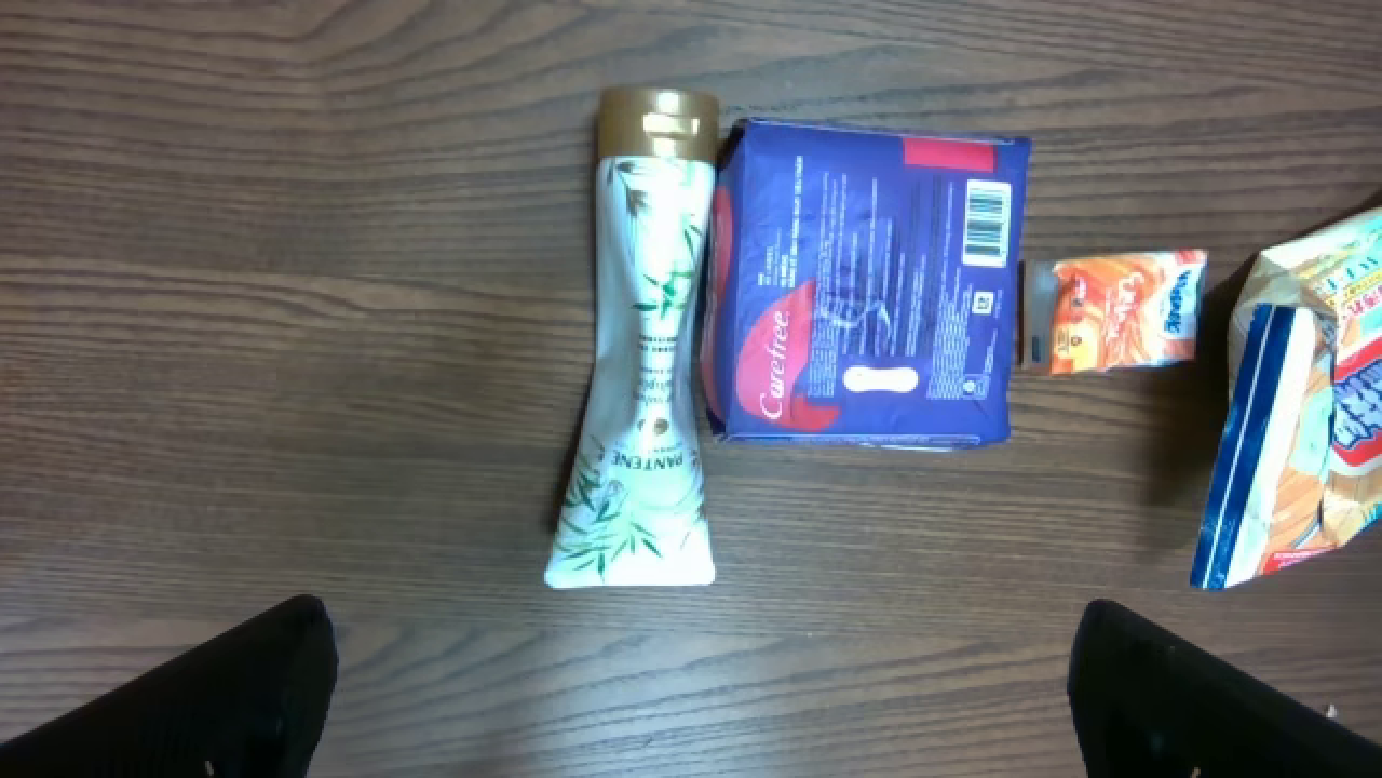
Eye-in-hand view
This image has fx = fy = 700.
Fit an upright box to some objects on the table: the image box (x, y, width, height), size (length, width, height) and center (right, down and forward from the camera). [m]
white Pantene tube: [546, 89, 173, 499], [0.204, 0.068, 0.051], [-0.017, -0.013, 0.296] m

